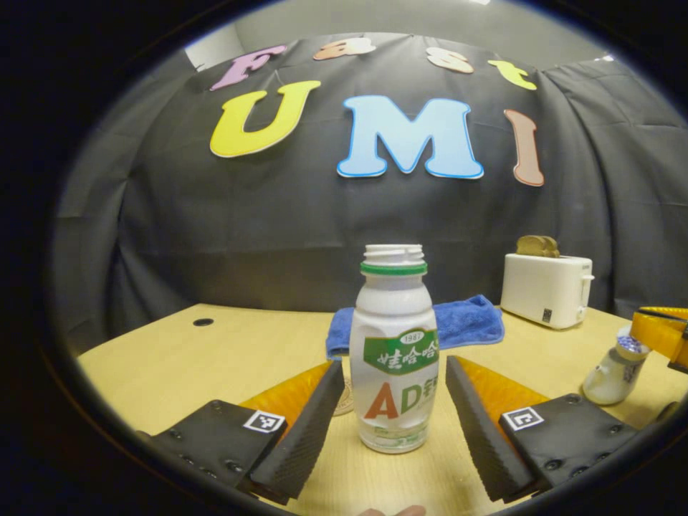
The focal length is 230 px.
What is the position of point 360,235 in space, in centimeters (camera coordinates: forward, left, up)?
(54.4, -3.7, 6.0)

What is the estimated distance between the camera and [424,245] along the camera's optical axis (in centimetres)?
53.4

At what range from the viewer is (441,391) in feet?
0.749

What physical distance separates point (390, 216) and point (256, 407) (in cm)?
51.2

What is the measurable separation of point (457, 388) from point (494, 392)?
1.02 inches

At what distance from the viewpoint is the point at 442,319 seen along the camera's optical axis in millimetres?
393

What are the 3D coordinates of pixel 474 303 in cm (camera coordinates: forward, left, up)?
(46.7, -30.0, -12.2)

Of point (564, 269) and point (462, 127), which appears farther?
point (462, 127)

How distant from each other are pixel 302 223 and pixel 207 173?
36.8 cm

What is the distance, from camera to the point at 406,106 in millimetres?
495

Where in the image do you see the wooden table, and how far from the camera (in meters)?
(216, 357), 0.336 meters

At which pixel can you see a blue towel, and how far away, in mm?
(463,323), 380 mm

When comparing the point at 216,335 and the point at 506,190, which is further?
the point at 506,190

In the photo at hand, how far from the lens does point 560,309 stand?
29.7 cm

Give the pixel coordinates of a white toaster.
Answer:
(548, 287)

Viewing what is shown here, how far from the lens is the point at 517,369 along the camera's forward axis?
22.9 centimetres

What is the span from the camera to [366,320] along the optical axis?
0.118 m

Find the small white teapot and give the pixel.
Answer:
(608, 376)

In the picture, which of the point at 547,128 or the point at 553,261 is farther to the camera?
the point at 547,128

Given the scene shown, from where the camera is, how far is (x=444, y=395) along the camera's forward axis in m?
0.219

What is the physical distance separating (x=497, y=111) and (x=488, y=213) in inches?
16.81

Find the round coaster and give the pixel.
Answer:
(343, 404)
